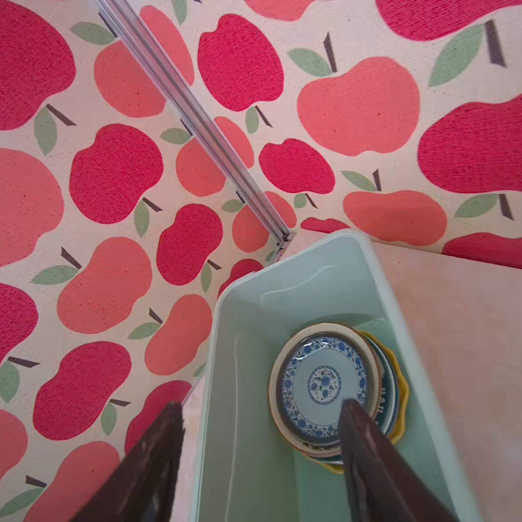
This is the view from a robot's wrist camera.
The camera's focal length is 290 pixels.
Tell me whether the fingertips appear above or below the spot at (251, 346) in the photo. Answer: The fingertips appear below the spot at (251, 346) in the photo.
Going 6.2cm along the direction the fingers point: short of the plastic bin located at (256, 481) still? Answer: Yes.
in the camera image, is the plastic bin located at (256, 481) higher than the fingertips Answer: No.
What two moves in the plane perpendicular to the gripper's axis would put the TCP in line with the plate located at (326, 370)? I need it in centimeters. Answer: Aligning the claw with the plate located at (326, 370) in the tool frame takes 11cm right and 28cm down.
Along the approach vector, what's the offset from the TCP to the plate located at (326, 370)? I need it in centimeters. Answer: Along the gripper's pointing direction, the plate located at (326, 370) lies ahead of the fingertips by 27cm.
